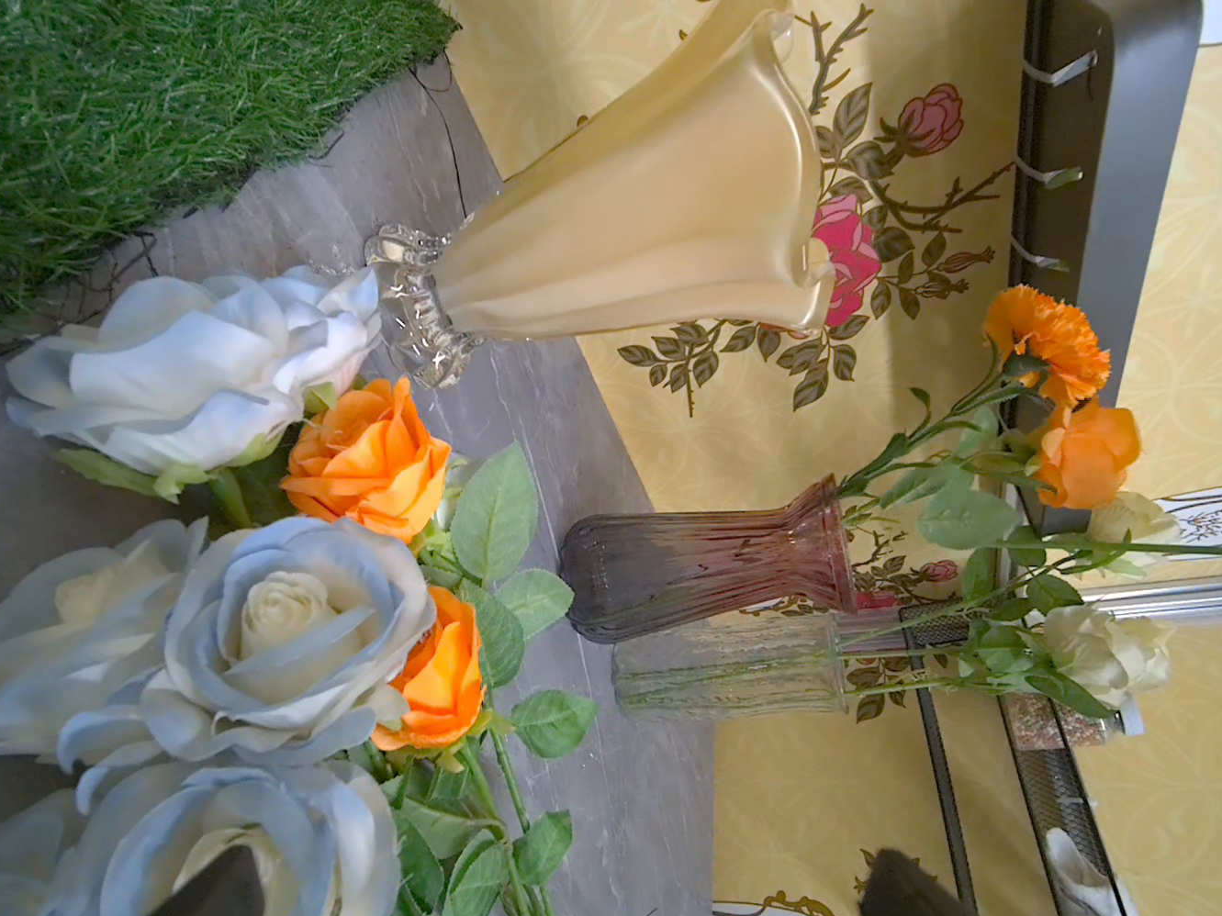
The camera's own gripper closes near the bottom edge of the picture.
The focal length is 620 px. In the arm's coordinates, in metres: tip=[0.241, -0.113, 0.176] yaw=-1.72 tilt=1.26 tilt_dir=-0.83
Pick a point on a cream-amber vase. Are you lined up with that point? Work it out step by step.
Cream-amber vase: at (636, 231)
Spot straight below the gripper: (130, 850)
Error right in the image ≈ 0.113 m
Error up in the image ≈ 0.232 m
Image right, in the arm's axes = (cos(yaw), sin(yaw)) = (cos(-1.72), sin(-1.72)) = (-0.149, -0.989)
Image up, in the arm's axes = (-sin(yaw), cos(yaw)) = (0.989, -0.149)
Move = error right * image right + error up * image up = 0.113 * (-0.149, -0.989) + 0.232 * (0.989, -0.149) = (0.213, -0.146) m
New position = tip + move = (0.241, -0.113) + (0.213, -0.146) = (0.454, -0.259) m
Distance to move = sqrt(0.213^2 + (-0.146)^2) = 0.258 m
Lined up (within 0.02 m)? 0.258 >= 0.02, so no
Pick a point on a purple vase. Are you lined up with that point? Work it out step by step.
Purple vase: at (655, 571)
Spot straight below the gripper: (130, 850)
Error right in the image ≈ 0.351 m
Error up in the image ≈ 0.161 m
Image right, in the arm's axes = (cos(yaw), sin(yaw)) = (cos(-1.72), sin(-1.72)) = (-0.149, -0.989)
Image up, in the arm's axes = (-sin(yaw), cos(yaw)) = (0.989, -0.149)
Move = error right * image right + error up * image up = 0.351 * (-0.149, -0.989) + 0.161 * (0.989, -0.149) = (0.107, -0.371) m
New position = tip + move = (0.241, -0.113) + (0.107, -0.371) = (0.348, -0.484) m
Distance to move = sqrt(0.107^2 + (-0.371)^2) = 0.386 m
Lined up (within 0.02 m)? 0.386 >= 0.02, so no
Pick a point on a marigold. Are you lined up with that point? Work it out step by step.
Marigold: at (1035, 327)
Spot straight below the gripper: (130, 850)
Error right in the image ≈ 0.284 m
Error up in the image ≈ 0.240 m
Image right, in the arm's axes = (cos(yaw), sin(yaw)) = (cos(-1.72), sin(-1.72)) = (-0.149, -0.989)
Image up, in the arm's axes = (-sin(yaw), cos(yaw)) = (0.989, -0.149)
Move = error right * image right + error up * image up = 0.284 * (-0.149, -0.989) + 0.240 * (0.989, -0.149) = (0.195, -0.317) m
New position = tip + move = (0.241, -0.113) + (0.195, -0.317) = (0.436, -0.430) m
Distance to move = sqrt(0.195^2 + (-0.317)^2) = 0.372 m
Lined up (within 0.02 m)? 0.372 >= 0.02, so no
